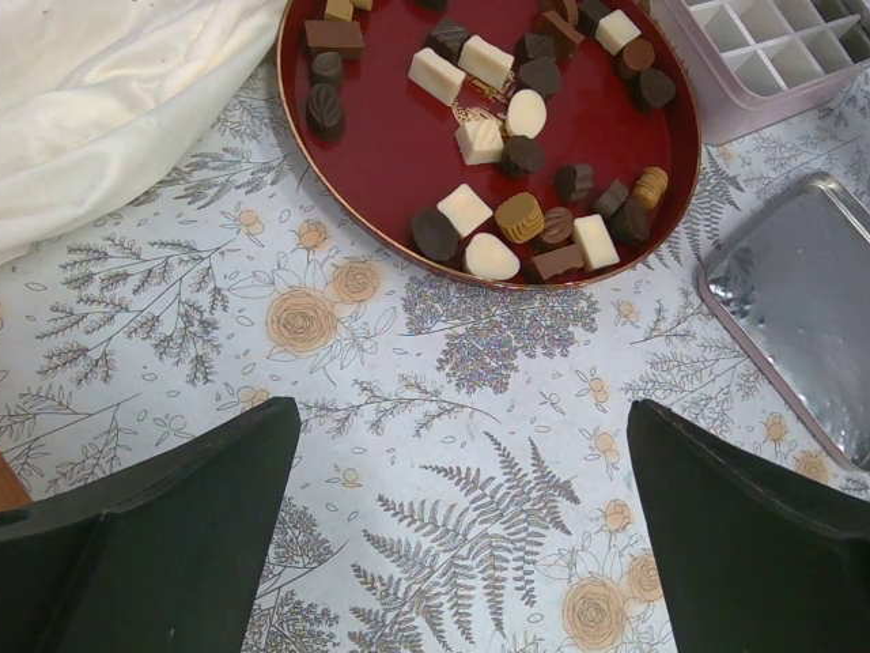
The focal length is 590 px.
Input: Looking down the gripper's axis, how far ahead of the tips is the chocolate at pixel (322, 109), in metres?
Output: Around 0.260m forward.
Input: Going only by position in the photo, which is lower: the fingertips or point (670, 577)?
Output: Point (670, 577) is lower in the photo.
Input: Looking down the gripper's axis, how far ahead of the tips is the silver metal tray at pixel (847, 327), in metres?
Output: Around 0.207m forward.
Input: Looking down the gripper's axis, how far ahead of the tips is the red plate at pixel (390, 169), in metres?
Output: Around 0.243m forward.
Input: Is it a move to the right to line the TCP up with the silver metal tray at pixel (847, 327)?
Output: Yep.
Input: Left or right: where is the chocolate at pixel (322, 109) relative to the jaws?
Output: I'd say left.
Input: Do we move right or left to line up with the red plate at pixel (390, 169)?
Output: Should be left.
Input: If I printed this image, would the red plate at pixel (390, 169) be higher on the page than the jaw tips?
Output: Yep.
